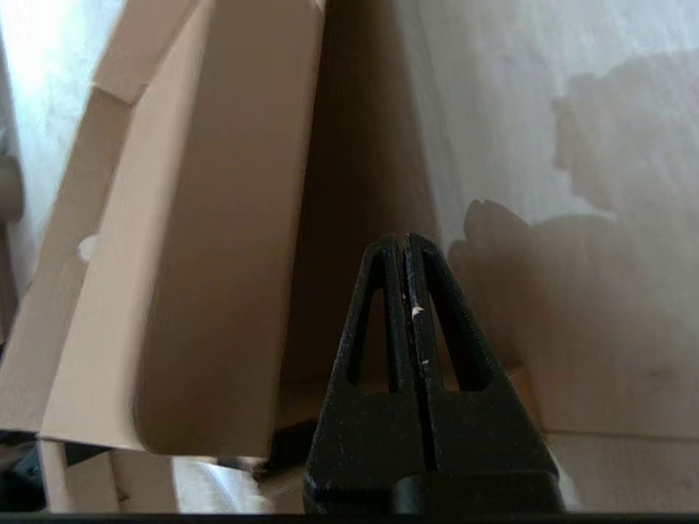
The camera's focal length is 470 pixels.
At what distance from the camera does point 405,159 appear (millimeters)?
=> 199
Give me the direct distance from point 627,244 to point 405,159. (in millimeters)
=> 94
How much distance separates the camera from point 590,23 (millimeters)?
=> 139
Compute the depth of point 627,244 in camera coordinates. (in millimeters)
=> 139
Guess how far point 684,297 is from the lens. (in millimeters)
=> 130
Point 615,22 from point 263,159, distance (millimeters)?
=> 114
Between point 590,23 and point 606,360, what's the distance (millimeters)?
=> 107
